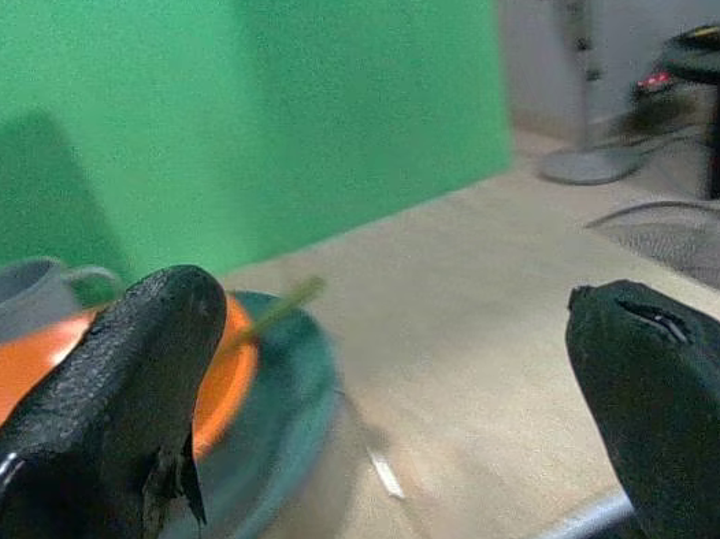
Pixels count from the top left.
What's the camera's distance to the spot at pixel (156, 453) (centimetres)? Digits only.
7.3
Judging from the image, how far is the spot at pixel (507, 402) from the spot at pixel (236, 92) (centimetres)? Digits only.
32.3
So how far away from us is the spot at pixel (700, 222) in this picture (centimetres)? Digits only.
88.9
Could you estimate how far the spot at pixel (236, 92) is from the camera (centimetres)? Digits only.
45.5
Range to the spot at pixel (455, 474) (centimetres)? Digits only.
26.4
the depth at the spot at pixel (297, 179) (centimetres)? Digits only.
50.2
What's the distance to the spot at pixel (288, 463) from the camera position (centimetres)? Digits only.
26.2
